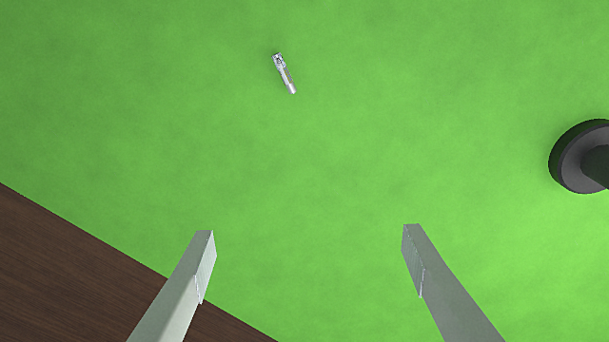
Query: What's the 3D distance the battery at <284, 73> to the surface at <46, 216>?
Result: around 57.1 inches
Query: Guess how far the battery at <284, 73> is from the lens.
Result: around 15.1 inches
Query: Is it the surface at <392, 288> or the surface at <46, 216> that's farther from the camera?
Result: the surface at <46, 216>
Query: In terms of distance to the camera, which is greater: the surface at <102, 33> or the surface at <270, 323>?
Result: the surface at <270, 323>
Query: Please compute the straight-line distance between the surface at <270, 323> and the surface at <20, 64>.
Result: around 18.0 inches
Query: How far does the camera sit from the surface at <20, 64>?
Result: around 15.2 inches
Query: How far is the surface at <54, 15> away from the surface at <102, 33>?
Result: around 1.8 inches
